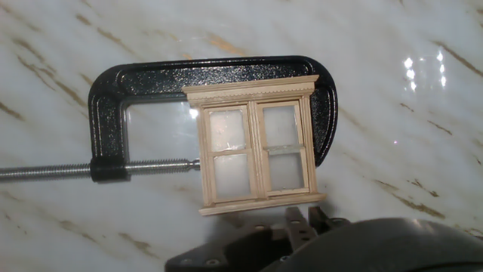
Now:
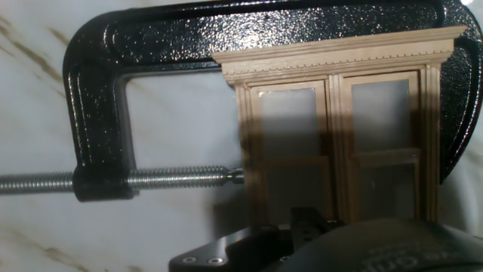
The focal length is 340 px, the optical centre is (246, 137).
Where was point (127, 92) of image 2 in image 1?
[127, 113]
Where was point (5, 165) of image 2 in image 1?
[39, 161]
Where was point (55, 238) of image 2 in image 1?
[69, 212]
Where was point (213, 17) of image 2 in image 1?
[182, 69]
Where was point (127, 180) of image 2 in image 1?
[125, 167]
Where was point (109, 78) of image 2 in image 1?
[117, 103]
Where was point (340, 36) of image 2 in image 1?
[254, 80]
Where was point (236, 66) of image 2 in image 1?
[195, 95]
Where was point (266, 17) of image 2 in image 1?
[213, 70]
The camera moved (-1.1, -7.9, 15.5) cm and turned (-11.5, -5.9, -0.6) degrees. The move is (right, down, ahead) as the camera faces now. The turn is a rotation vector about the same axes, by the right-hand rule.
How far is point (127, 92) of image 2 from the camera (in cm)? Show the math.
Same point in image 1: (127, 113)
Lens distortion: small
Without the rotation = (127, 113) rotated by (11.5, 5.9, 0.6) degrees = (162, 43)
Shift in y = 43 - 92 = -49 px
Pixels from centre = 43 - 137 = -94 px
Depth = (focal length * move down - pixels from centre * move ahead) / shift = (340 * (-7.9) - (-94) * 15.5) / (-49) = (-2686 - (-1457)) / (-49) = -1229 / (-49) = 25.1 cm
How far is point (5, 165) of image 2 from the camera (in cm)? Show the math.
Same point in image 1: (39, 161)
Lens distortion: small
Without the rotation = (39, 161) rotated by (11.5, 5.9, 0.6) degrees = (83, 91)
Shift in x = 83 - 5 = 78 px
Pixels from centre = 83 - 246 = -163 px
Depth = (focal length * move right - pixels from centre * move ahead) / shift = (340 * (-1.1) - (-163) * 15.5) / 78 = (-374 - (-2526.5)) / 78 = 2152.5 / 78 = 27.6 cm
